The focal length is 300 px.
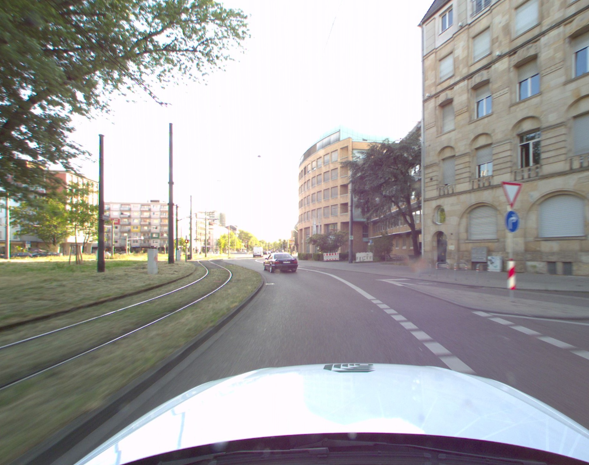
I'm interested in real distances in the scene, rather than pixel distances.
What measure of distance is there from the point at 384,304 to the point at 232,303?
156 inches

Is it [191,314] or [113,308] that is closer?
[191,314]

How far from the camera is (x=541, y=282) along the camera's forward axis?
11373 millimetres

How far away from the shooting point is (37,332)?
6287 mm

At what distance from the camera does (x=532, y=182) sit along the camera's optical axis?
51.4 ft

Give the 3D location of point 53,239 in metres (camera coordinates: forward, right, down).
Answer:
(81.36, -54.83, 1.90)

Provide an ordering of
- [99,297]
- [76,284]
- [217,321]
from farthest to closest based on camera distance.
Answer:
1. [76,284]
2. [99,297]
3. [217,321]

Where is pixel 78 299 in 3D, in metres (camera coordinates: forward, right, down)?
(9.18, -5.68, 1.82)

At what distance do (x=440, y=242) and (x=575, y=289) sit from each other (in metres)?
13.3

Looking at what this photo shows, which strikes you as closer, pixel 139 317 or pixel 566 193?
pixel 139 317

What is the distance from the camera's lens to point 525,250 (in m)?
15.9

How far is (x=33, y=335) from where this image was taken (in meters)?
6.03

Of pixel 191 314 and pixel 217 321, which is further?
pixel 191 314

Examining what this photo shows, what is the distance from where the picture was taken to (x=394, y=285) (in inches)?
463

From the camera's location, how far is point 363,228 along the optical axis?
67.1 meters

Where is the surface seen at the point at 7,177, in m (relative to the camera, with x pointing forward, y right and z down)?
(12.21, -9.49, -1.80)

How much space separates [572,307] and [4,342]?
11.1 meters

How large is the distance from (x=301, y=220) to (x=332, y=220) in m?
17.0

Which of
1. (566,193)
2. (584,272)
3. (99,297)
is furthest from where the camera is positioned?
(566,193)

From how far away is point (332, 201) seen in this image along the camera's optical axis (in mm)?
59464

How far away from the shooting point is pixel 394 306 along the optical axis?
751 centimetres

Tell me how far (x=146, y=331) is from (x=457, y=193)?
2102 cm

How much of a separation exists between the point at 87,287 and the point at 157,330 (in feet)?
21.4
